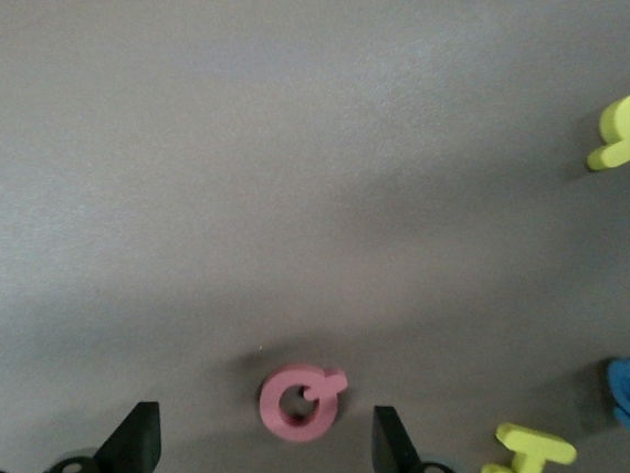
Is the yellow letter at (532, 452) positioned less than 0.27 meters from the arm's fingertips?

yes

